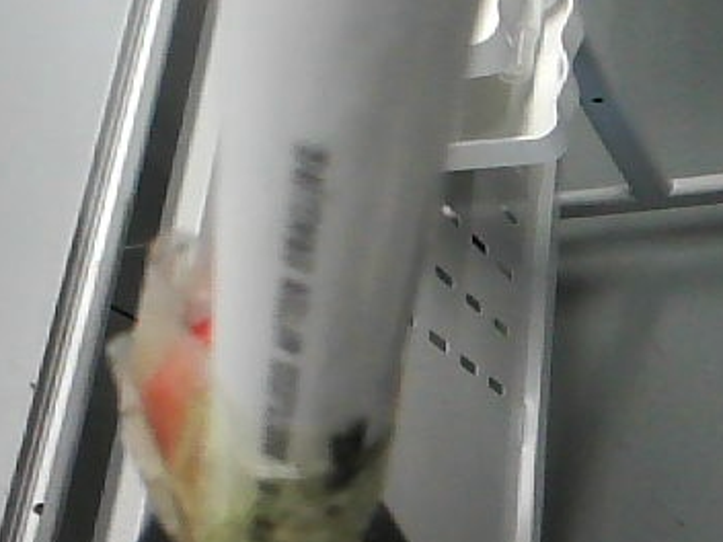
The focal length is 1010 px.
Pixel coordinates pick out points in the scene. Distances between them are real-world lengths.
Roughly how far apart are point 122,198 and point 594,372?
811 mm

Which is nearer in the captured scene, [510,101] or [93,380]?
[93,380]

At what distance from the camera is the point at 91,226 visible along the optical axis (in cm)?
32.5

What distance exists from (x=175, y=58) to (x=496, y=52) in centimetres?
15.7

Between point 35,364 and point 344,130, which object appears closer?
point 344,130

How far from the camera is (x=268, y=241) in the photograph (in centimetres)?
6.7

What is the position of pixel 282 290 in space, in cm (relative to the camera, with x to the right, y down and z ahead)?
(-0.5, 0.1, 6.9)

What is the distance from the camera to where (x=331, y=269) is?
6.8cm

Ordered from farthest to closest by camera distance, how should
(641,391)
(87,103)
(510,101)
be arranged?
1. (641,391)
2. (510,101)
3. (87,103)

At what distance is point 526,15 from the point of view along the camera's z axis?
537 millimetres

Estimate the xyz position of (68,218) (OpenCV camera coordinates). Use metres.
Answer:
(-0.093, -0.017, 0.316)

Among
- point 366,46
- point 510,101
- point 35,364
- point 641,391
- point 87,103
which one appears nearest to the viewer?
point 366,46

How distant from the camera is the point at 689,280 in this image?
106.8cm

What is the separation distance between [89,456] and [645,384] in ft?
2.663

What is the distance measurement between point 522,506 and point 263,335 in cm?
59.2

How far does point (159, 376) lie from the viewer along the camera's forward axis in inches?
3.67

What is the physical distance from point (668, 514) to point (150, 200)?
2.479 ft

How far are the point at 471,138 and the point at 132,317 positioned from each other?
0.253 m

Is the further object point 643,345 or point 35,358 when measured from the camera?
point 643,345

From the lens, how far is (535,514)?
0.638 metres

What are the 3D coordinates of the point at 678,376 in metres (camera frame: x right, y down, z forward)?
(0.310, 0.104, 1.030)

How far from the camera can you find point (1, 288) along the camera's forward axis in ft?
0.951

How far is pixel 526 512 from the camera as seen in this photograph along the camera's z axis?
2.084ft
